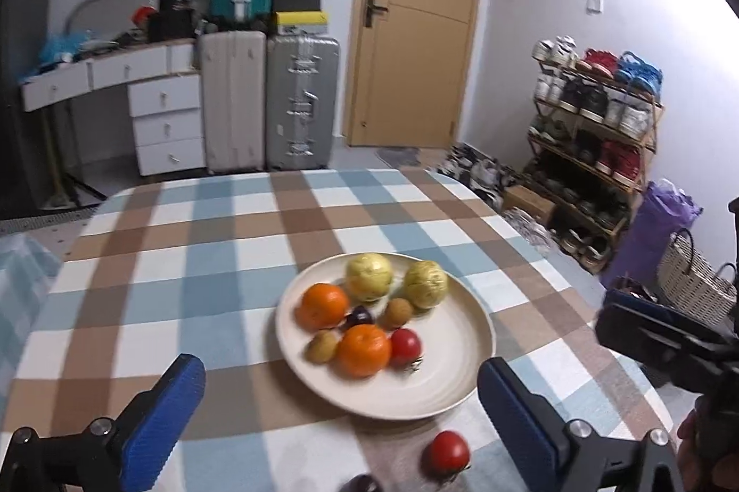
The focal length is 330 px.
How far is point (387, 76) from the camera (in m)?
1.979
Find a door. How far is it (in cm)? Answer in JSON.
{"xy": [416, 36], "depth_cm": 183.0}
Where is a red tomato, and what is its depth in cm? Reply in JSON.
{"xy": [405, 347], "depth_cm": 26.0}
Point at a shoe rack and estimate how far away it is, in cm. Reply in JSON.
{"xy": [597, 142], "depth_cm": 113.9}
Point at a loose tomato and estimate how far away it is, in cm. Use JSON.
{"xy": [448, 452], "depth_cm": 19.0}
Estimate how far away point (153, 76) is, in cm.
114.4
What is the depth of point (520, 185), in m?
1.612
